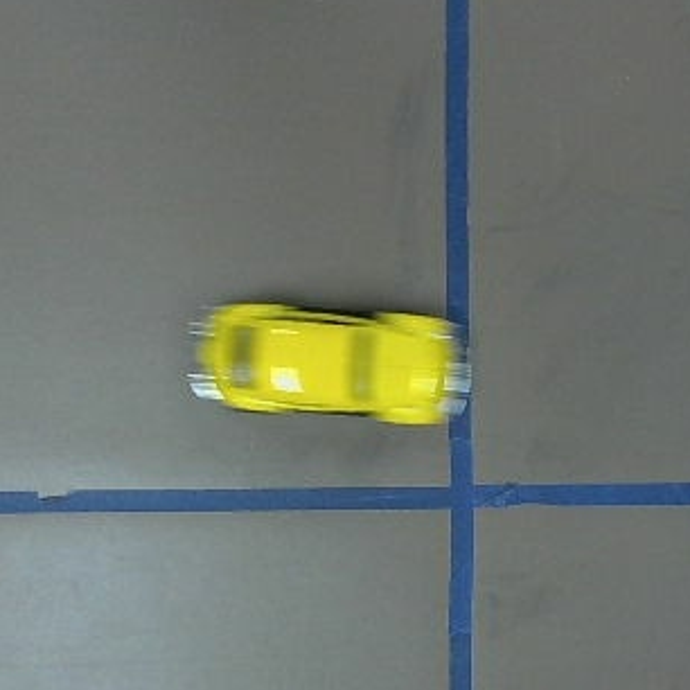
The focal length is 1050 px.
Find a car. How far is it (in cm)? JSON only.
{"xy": [273, 359], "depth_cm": 45.0}
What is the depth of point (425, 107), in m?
0.465
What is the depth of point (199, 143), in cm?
46.5
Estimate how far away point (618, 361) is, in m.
0.473
